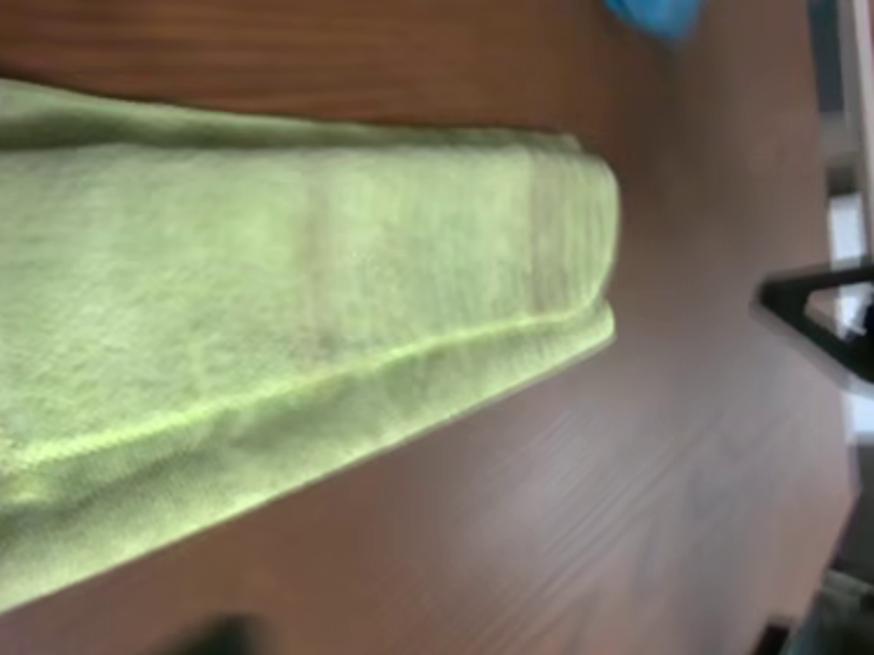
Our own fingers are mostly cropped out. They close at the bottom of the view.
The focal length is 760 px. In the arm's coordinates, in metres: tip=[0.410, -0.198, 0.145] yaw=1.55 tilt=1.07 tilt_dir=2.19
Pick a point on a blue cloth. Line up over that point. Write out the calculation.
Blue cloth: pixel (642, 1)
Where the gripper would land: (26, 558)
Gap right in the picture ~ 0.291 m
Gap up in the picture ~ 0.285 m
Picture right, in the arm's axes = (cos(yaw), sin(yaw)) = (cos(1.55), sin(1.55)) = (0.021, 1.000)
Picture up, in the arm's axes = (-sin(yaw), cos(yaw)) = (-1.000, 0.021)
Move = gap right * picture right + gap up * picture up = 0.291 * (0.021, 1.000) + 0.285 * (-1.000, 0.021) = (-0.279, 0.297) m
Goal = tip + move = (0.410, -0.198) + (-0.279, 0.297) = (0.131, 0.099) m
Distance to move = sqrt((-0.279)**2 + 0.297**2) = 0.407 m
Lined up before moving (within 0.02 m)? 0.407 >= 0.02, so no
